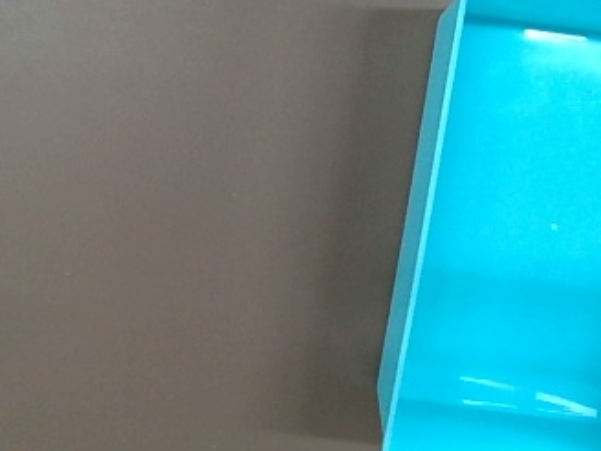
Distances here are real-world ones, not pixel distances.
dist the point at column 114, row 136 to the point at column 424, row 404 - 32 cm
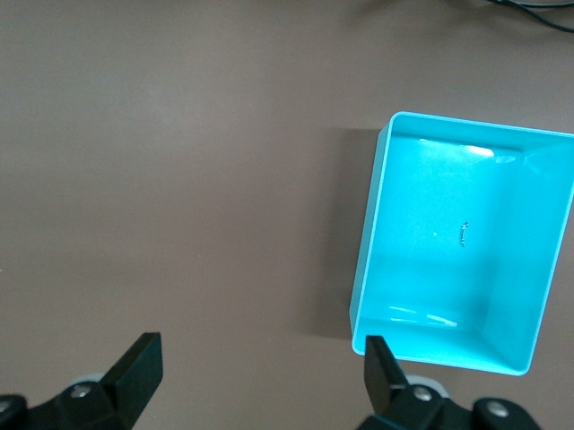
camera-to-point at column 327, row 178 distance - 54 cm
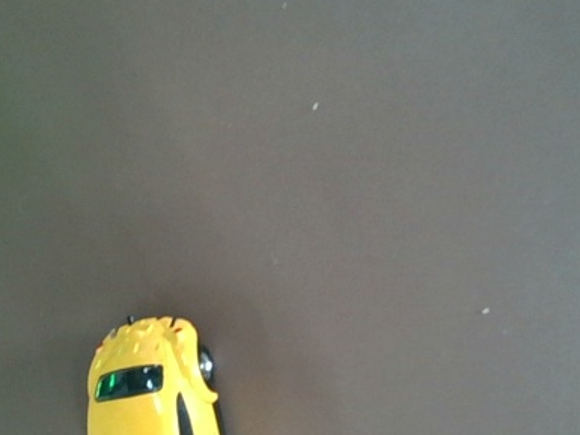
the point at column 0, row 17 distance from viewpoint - 26 cm
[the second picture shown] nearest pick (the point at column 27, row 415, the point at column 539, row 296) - the point at column 27, row 415
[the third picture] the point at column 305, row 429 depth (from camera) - 22 cm
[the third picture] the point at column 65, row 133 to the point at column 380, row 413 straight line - 17 cm
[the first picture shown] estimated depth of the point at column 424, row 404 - 57 cm
